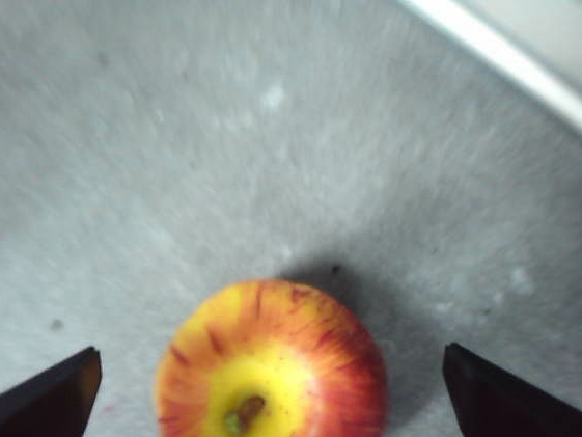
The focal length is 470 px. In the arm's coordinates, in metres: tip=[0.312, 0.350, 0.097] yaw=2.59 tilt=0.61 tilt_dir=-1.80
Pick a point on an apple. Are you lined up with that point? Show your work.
Apple: pixel (271, 399)
Where the gripper would land if lowered straight down: (275, 360)
Gap right in the image ≈ -0.001 m
Gap up in the image ≈ -0.010 m
Image right, in the arm's axes = (cos(yaw), sin(yaw)) = (cos(2.59), sin(2.59)) = (-0.852, 0.524)
Image up, in the arm's axes = (-sin(yaw), cos(yaw)) = (-0.524, -0.852)
Move = gap right × image right + gap up × image up = -0.001 × (-0.852, 0.524) + (-0.010) × (-0.524, -0.852) = (0.006, 0.008) m
Goal = tip + move = (0.312, 0.350) + (0.006, 0.008) = (0.318, 0.358) m
Distance to move = √(0.006² + 0.008²) = 0.010 m
Lined up (within 0.02 m)? 0.010 < 0.02, so yes
